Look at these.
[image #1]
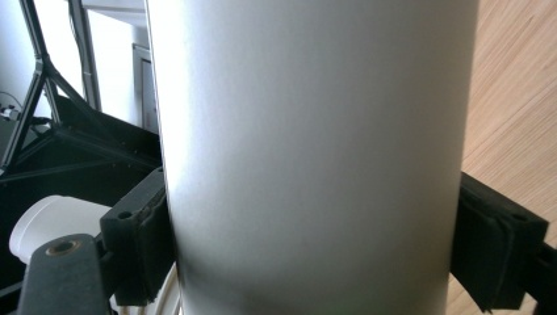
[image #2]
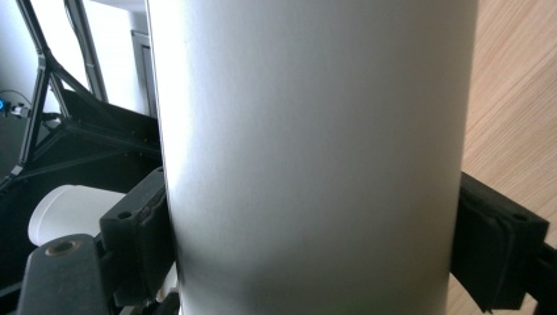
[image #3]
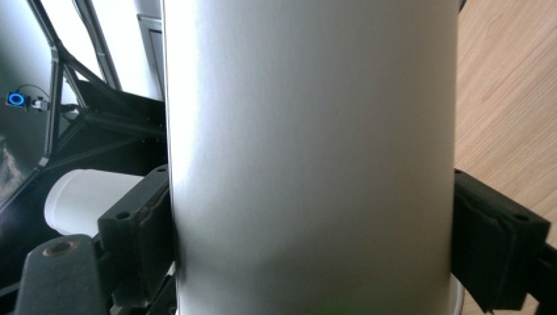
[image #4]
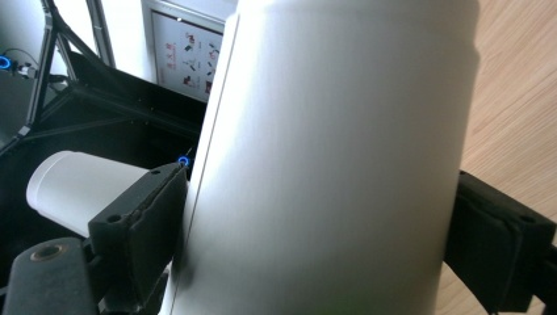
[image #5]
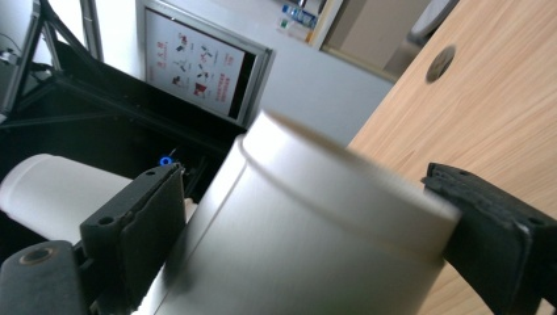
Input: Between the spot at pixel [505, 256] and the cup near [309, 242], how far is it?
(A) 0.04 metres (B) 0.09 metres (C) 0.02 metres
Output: A
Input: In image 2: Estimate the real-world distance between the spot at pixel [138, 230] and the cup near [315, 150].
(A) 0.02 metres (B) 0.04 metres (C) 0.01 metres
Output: B
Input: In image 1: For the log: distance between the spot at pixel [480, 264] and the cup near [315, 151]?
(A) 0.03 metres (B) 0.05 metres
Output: B
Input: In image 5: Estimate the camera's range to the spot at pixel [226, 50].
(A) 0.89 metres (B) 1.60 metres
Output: B
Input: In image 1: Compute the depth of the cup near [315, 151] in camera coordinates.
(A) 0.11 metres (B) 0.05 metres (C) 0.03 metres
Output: B
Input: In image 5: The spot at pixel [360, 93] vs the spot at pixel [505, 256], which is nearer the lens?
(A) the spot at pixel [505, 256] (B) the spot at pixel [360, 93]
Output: A
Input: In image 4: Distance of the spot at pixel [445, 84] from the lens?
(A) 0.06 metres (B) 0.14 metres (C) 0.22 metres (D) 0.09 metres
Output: A
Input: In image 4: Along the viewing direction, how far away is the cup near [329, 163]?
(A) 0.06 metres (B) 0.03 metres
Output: A
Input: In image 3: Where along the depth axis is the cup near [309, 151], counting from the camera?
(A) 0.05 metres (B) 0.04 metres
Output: A
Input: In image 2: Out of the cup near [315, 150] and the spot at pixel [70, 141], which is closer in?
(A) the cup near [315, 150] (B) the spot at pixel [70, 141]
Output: A
